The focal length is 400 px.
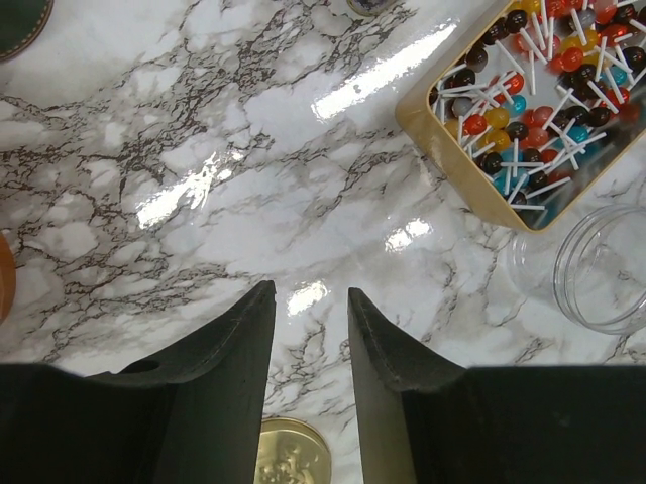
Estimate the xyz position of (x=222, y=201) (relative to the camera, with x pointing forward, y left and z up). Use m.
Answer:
(0.254, 0.066, 0.029)

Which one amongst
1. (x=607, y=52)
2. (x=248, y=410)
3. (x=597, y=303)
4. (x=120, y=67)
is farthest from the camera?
(x=597, y=303)

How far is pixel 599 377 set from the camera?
0.108ft

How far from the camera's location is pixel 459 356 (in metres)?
0.30

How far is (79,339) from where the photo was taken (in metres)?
0.26

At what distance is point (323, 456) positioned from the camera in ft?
0.95

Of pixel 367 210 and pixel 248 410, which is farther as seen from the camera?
pixel 367 210

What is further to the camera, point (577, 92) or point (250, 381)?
point (577, 92)

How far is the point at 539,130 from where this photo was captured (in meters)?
0.27

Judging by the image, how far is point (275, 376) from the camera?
283mm

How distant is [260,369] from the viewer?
0.12 meters

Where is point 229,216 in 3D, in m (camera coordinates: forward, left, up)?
(0.256, 0.062, 0.020)

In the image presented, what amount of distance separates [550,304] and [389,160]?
6.91 inches

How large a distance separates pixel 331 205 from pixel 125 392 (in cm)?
22.9

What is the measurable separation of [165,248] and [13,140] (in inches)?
4.09

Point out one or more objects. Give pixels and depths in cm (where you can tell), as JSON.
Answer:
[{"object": "clear jar", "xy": [596, 267]}, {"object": "gold lid", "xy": [293, 454], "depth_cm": 28.5}]

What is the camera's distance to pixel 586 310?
12.48 inches

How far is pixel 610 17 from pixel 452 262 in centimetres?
19.2
